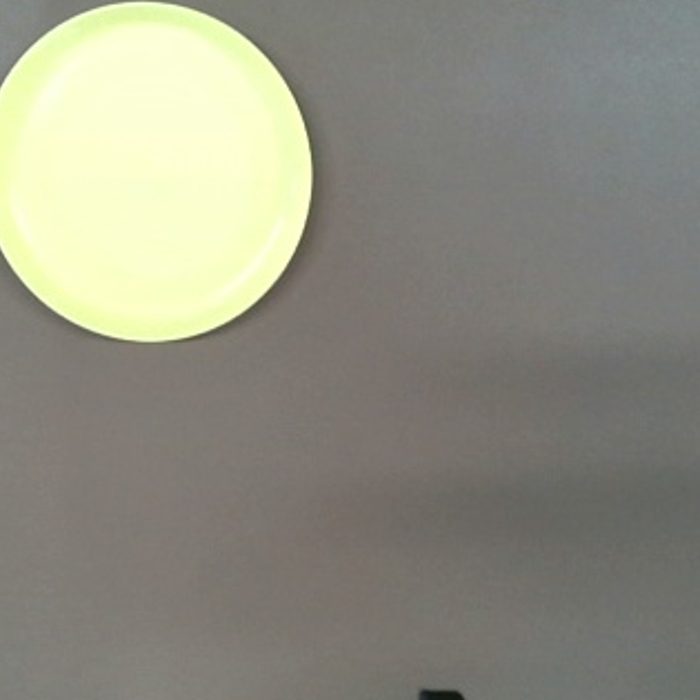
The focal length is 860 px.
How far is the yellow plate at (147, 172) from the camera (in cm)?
47.6
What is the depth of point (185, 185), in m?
0.496
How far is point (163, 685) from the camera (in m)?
0.568
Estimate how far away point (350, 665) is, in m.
0.563
